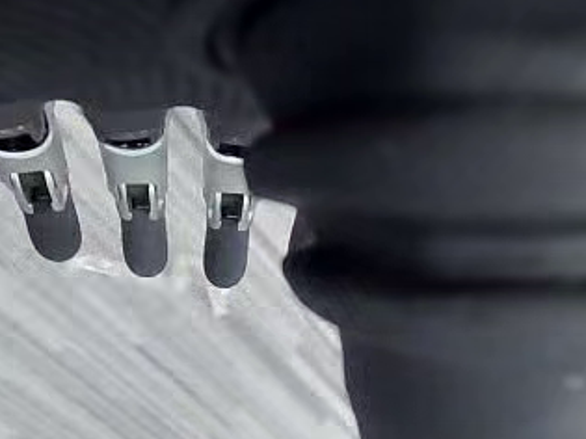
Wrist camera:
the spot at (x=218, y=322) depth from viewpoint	87.7 cm.
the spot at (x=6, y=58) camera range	8.8 cm.
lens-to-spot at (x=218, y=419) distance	85.9 cm.
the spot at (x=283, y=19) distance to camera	6.7 cm.
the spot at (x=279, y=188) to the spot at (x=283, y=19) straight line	2.0 cm.
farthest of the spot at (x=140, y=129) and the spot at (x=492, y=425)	The spot at (x=140, y=129).
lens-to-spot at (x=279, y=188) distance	7.7 cm.
